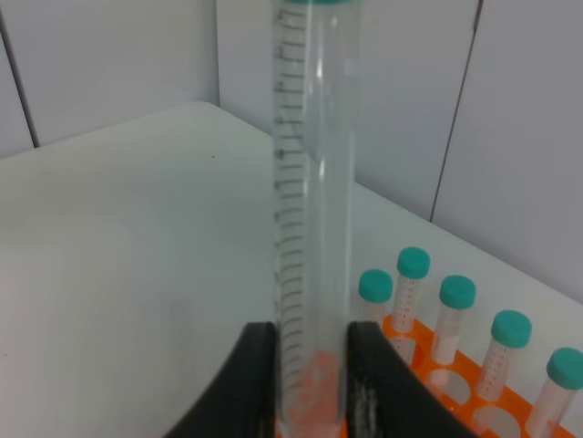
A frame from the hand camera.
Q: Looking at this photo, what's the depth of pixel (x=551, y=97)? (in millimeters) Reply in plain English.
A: From the viewpoint of this photo, pixel (x=551, y=97) is 448 millimeters away.
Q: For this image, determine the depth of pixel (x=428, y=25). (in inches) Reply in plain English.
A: The z-distance from the camera to pixel (x=428, y=25) is 19.9 inches.
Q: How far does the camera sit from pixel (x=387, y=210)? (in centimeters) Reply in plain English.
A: The camera is separated from pixel (x=387, y=210) by 60.1 centimeters.
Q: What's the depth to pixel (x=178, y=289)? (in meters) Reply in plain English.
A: From where the picture was taken, pixel (x=178, y=289) is about 0.484 meters away.
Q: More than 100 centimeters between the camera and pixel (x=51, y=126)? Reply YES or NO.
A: NO
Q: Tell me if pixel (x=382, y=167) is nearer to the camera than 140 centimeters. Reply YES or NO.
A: YES
